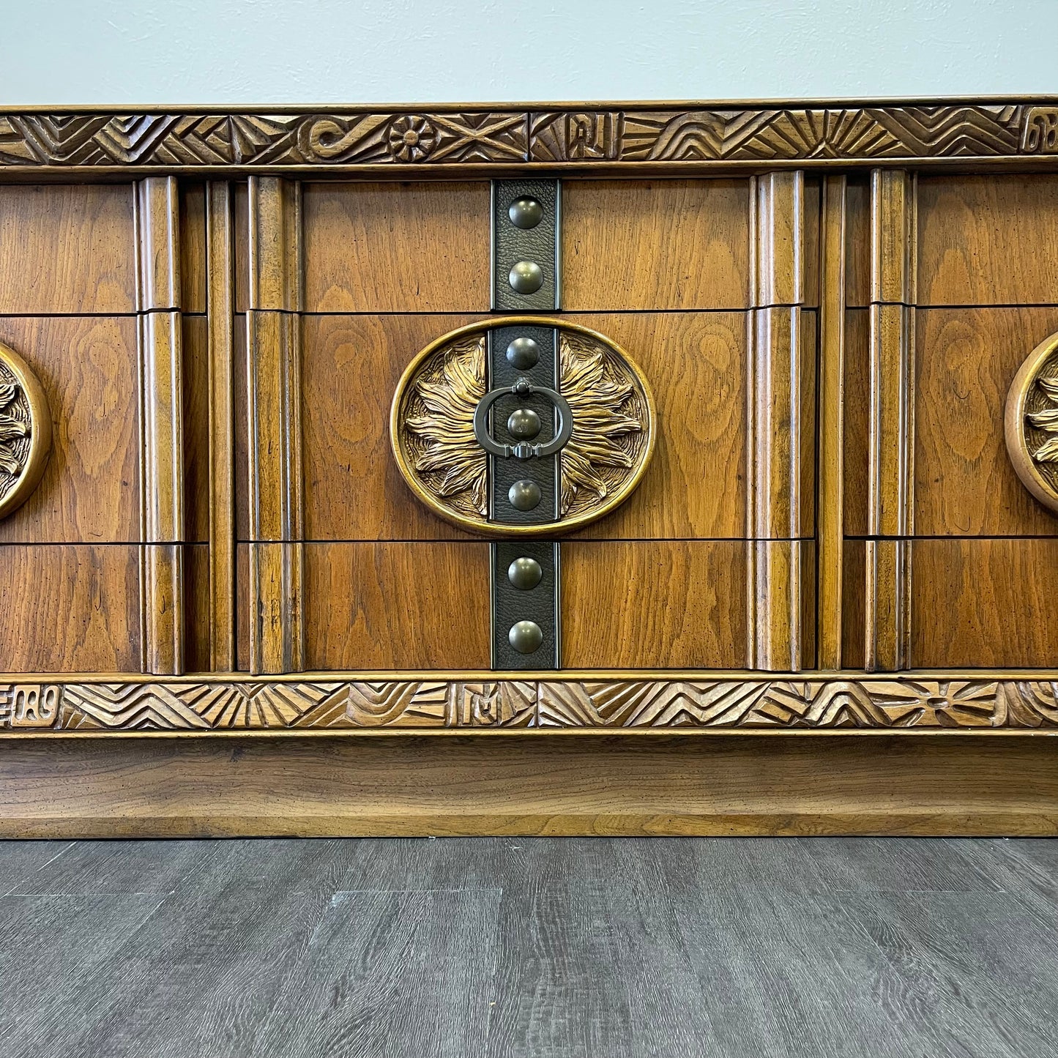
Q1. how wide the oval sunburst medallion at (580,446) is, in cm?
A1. Around 27.2 centimeters.

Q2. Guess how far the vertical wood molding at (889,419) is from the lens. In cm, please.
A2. Around 134.3 centimeters.

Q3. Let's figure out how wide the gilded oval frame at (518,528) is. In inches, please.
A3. Around 10.7 inches.

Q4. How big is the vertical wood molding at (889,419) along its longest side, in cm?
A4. Around 50.2 centimeters.

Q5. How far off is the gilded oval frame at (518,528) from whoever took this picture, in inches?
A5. Around 53.3 inches.

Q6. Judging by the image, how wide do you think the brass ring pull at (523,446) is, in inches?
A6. Around 4.0 inches.

